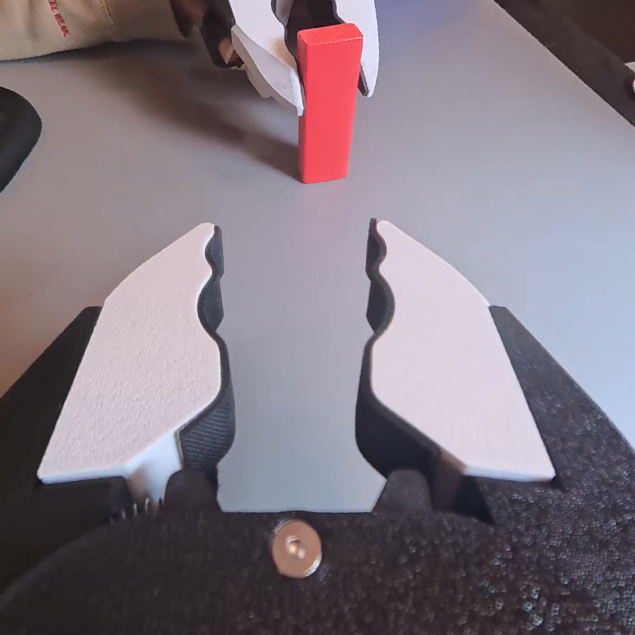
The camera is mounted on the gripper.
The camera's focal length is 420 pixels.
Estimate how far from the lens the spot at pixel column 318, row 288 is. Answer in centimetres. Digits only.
22.6

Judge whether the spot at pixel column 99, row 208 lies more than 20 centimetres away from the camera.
yep

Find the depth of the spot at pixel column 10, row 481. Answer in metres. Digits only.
0.062

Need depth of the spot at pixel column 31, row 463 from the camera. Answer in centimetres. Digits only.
6.4

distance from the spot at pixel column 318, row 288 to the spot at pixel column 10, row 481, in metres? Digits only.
0.174

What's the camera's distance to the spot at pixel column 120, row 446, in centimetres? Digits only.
6.7

